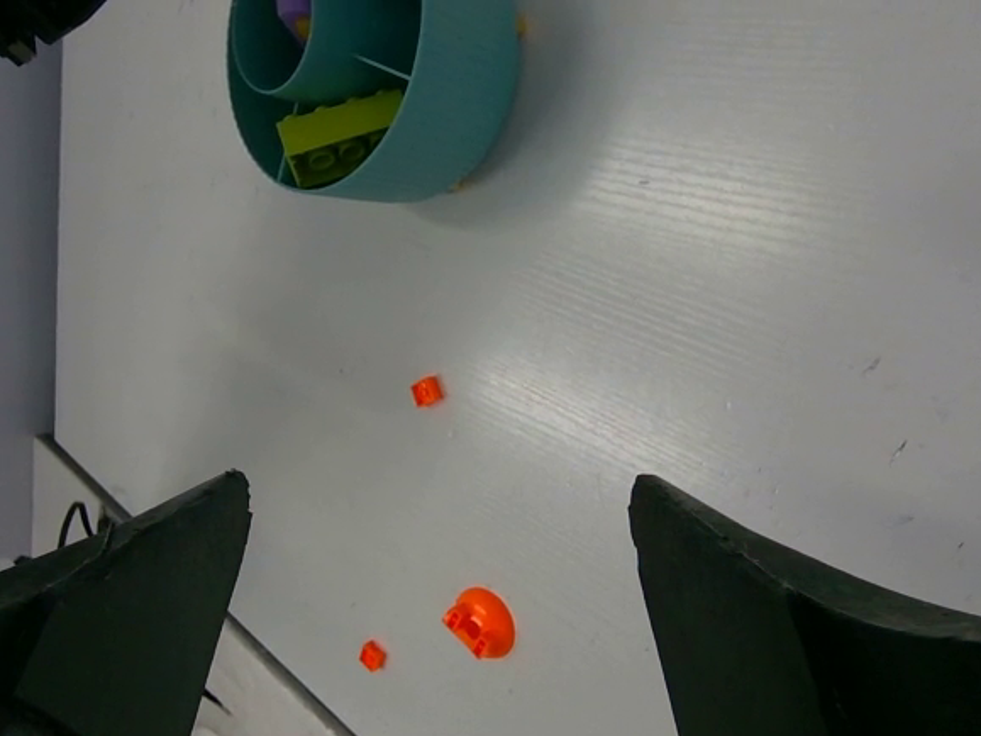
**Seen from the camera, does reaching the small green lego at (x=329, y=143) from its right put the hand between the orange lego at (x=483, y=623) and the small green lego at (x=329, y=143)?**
Yes.

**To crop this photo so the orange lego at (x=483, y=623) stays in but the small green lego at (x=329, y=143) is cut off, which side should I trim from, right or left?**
Left.

